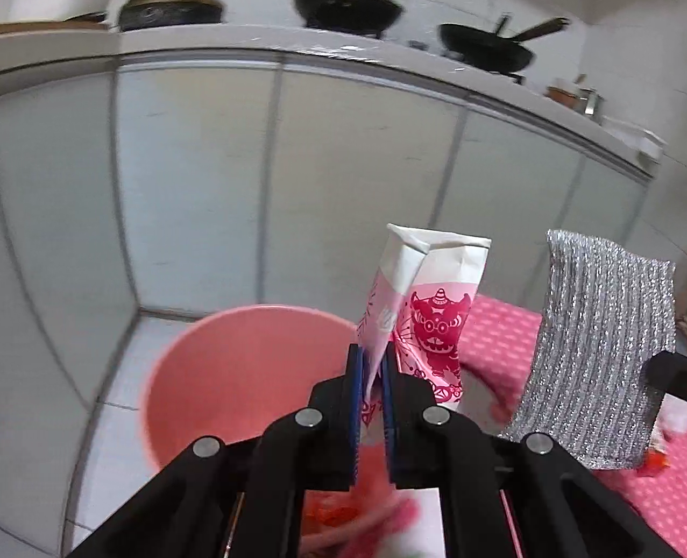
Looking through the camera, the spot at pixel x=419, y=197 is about 728 mm away.
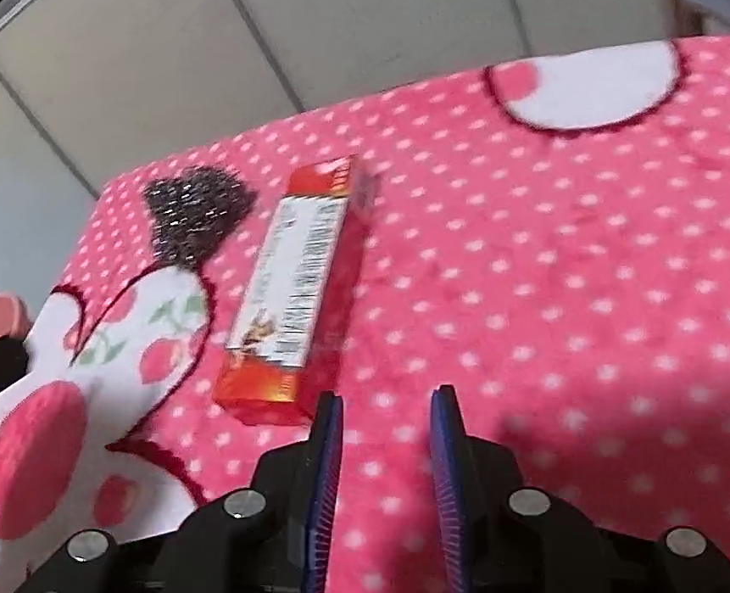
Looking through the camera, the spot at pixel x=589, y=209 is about 207 mm away.
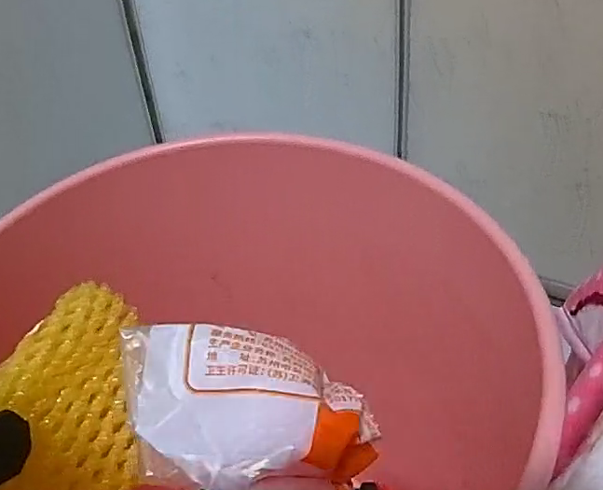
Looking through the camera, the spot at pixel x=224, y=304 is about 290 mm away.
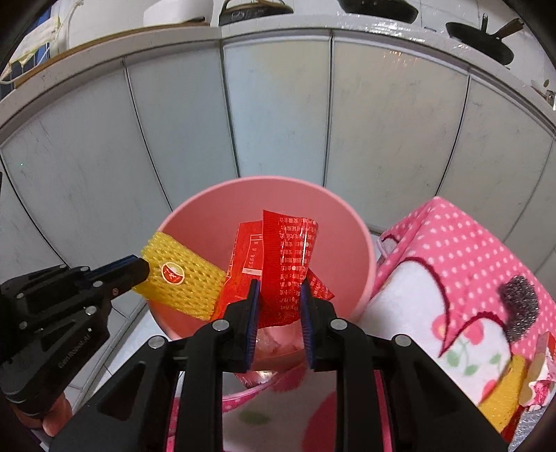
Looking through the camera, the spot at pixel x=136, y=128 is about 409 mm away.
